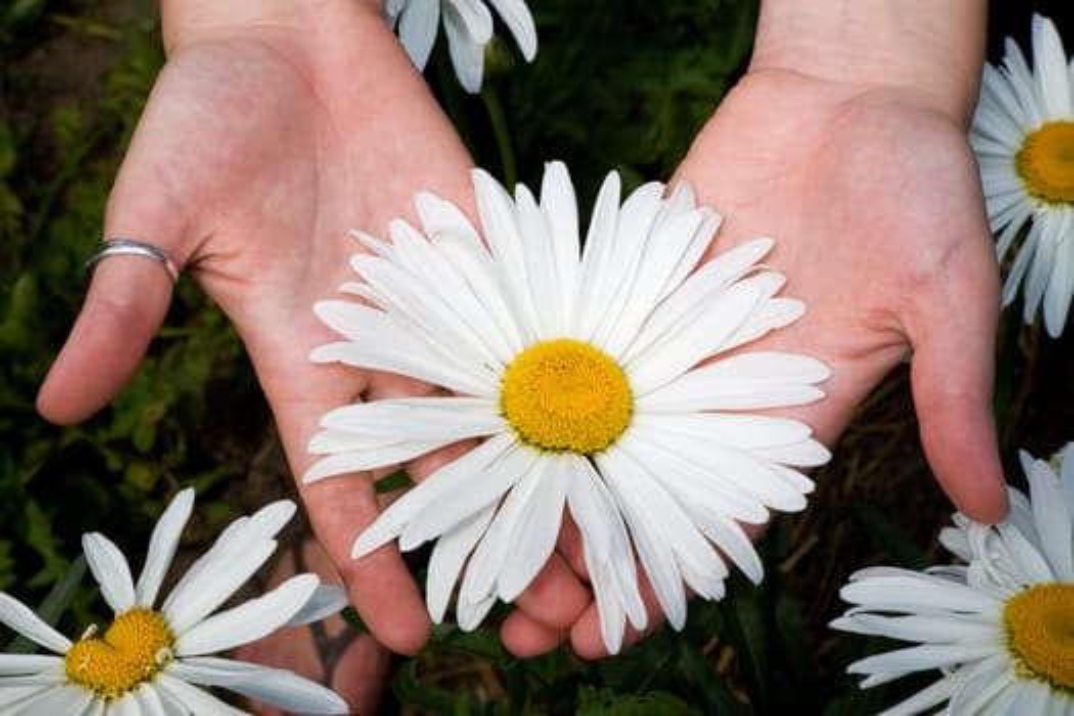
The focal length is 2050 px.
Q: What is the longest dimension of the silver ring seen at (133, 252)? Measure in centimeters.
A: about 1.9 centimeters
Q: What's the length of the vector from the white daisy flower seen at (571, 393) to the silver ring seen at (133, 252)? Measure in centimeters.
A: about 11.5 centimeters
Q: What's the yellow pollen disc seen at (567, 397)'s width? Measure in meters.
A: about 0.034 meters
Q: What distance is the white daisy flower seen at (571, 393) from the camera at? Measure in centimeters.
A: about 52.2 centimeters
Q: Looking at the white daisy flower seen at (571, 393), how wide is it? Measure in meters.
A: about 0.118 meters
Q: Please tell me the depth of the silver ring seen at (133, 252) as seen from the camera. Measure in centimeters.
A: about 49.4 centimeters
